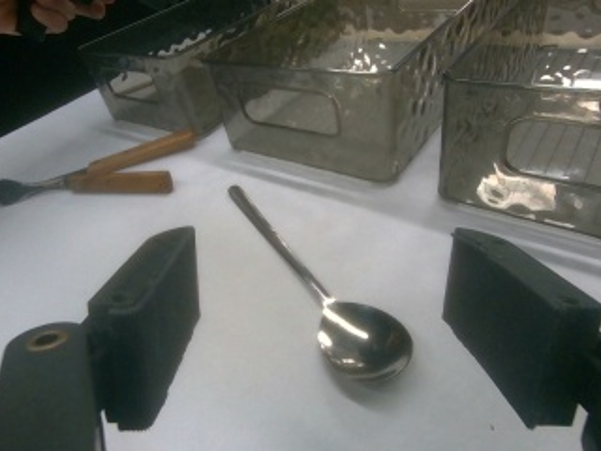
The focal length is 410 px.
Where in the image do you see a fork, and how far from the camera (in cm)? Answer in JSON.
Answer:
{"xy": [29, 188], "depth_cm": 34.2}

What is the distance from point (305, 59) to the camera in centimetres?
40.2

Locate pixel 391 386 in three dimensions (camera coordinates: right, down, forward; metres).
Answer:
(0.038, 0.067, 0.171)

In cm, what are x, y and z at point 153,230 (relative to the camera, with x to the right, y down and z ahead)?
(-10.2, 0.3, 27.9)

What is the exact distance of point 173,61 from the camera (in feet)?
1.063

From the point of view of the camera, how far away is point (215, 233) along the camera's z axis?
0.871 feet

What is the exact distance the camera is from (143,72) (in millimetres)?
352

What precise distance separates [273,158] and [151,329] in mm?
264

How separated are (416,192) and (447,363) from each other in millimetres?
120

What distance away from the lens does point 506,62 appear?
297mm

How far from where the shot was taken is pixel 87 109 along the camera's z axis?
47.9 cm

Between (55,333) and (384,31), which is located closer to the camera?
(55,333)

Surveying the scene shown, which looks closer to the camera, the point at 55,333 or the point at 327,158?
the point at 55,333

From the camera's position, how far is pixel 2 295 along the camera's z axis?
0.252 meters

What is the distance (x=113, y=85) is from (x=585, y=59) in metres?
0.433

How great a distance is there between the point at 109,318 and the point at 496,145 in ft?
0.660

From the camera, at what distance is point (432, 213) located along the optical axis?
0.809 feet

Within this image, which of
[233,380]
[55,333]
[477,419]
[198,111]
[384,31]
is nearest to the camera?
[55,333]

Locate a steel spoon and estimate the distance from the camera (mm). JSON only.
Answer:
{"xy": [367, 341], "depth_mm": 170}
